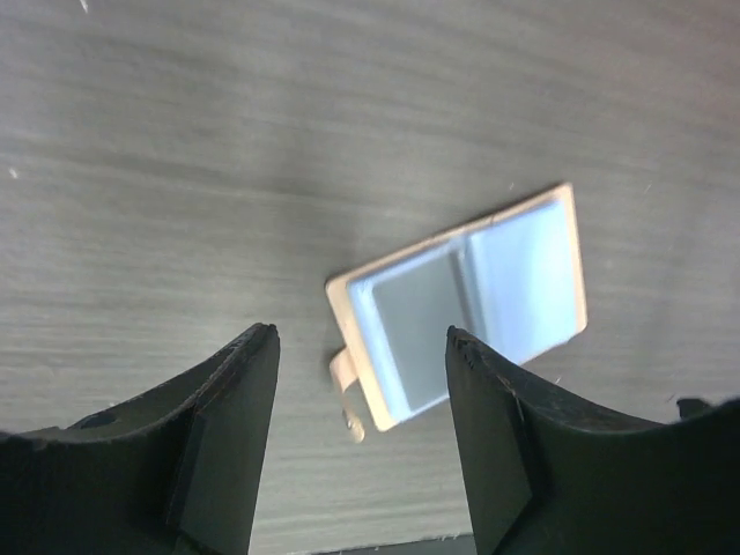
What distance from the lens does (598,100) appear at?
263 millimetres

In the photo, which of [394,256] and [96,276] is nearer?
[96,276]

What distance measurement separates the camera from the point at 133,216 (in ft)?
0.662

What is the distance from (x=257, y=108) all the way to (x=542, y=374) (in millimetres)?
246

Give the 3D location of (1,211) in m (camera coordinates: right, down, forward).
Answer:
(-0.152, -0.028, 0.185)

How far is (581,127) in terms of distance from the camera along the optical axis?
26.4cm

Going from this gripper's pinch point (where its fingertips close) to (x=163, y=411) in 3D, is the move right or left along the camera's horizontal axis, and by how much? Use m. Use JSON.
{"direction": "left", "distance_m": 0.033}

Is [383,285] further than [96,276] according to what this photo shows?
Yes

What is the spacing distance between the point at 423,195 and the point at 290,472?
0.584ft

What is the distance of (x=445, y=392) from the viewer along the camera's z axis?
27.5cm

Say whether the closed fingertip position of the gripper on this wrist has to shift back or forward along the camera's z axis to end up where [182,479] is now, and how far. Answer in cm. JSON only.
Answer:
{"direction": "back", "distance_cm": 7.8}

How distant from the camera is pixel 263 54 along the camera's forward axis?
7.87 inches

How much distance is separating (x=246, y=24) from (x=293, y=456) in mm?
225

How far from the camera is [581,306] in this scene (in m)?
0.296

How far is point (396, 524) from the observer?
0.307m

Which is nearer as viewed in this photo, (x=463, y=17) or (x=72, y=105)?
(x=72, y=105)

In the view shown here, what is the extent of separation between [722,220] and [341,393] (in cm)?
29.9

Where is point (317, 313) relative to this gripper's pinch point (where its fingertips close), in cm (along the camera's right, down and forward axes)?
(-2.6, 0.0, 9.5)

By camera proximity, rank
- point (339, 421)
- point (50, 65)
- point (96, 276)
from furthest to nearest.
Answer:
1. point (339, 421)
2. point (96, 276)
3. point (50, 65)

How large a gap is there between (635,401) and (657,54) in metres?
0.248

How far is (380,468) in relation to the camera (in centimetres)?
28.9

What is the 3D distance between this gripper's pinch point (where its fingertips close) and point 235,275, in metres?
0.100

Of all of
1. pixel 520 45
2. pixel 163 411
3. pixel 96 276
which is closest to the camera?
pixel 163 411

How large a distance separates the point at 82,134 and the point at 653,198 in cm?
32.7

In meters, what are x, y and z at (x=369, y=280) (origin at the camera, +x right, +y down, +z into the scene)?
(-0.001, 0.000, 0.237)

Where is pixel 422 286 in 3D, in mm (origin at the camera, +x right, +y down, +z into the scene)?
(28, 3, 248)

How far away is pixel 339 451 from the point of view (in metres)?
0.275
